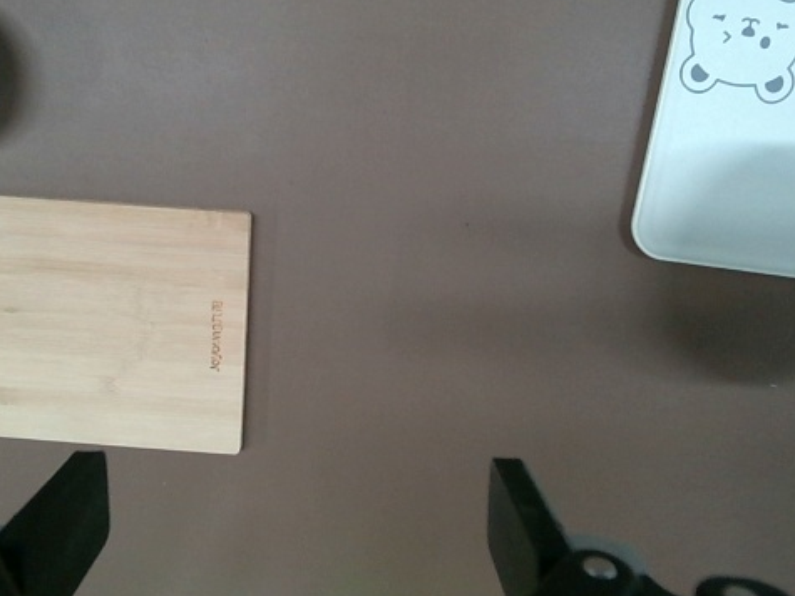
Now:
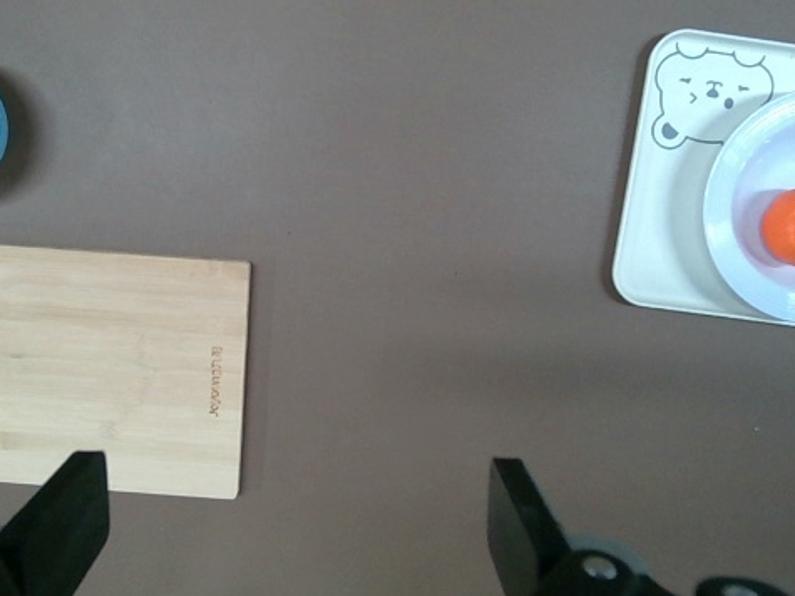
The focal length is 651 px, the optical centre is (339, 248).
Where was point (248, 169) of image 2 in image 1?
[248, 114]
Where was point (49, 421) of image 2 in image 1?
[46, 376]
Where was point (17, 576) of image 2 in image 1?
on the gripper
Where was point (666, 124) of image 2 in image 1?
[696, 66]
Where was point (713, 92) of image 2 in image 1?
[749, 31]
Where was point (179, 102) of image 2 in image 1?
[173, 42]
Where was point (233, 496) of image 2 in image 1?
[236, 451]
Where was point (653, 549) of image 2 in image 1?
[662, 506]
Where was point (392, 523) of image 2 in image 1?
[397, 478]
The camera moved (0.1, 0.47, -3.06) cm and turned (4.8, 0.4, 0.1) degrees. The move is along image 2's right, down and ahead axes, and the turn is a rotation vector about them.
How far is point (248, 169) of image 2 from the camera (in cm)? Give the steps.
In image 1: (248, 114)
Lens distortion: small
Without the rotation = (248, 114) rotated by (-4.8, -0.4, -0.1) degrees = (244, 170)
Parallax in x = 244 - 248 = -4 px, too small to triangulate
Estimated depth ≈ 62.6 cm
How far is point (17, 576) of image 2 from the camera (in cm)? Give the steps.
In image 1: it moves with the camera, so can't triangulate
Estimated depth ≈ 11.4 cm
